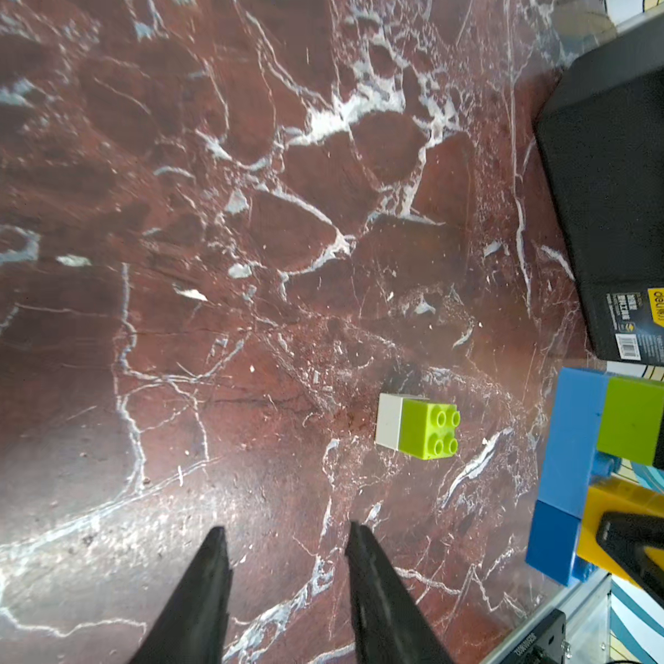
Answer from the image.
With 12 o'clock as straight ahead, which is closer to the direction of the long light-blue bar at (x=567, y=453) for a viewer in front of the camera looking back at it: 3 o'clock or 9 o'clock? 9 o'clock
Turn this photo upside down. Is the lime-green brick at (x=632, y=423) then to the left or right of the gripper? left
